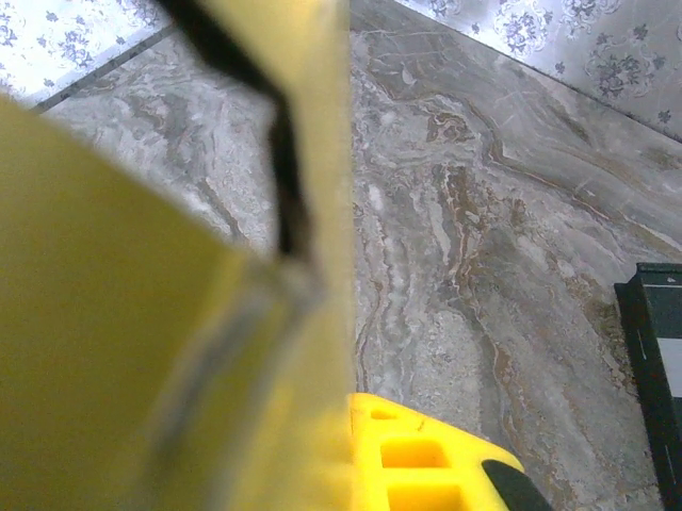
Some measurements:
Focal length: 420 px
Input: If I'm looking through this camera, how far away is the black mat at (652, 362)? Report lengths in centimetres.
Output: 29.1 centimetres.
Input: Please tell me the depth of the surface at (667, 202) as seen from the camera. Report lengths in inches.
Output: 15.0 inches from the camera.
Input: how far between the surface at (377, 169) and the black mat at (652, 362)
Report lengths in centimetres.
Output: They're about 29.0 centimetres apart.
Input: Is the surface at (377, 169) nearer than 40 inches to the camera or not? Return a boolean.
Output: True
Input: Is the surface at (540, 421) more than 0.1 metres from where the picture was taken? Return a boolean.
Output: True
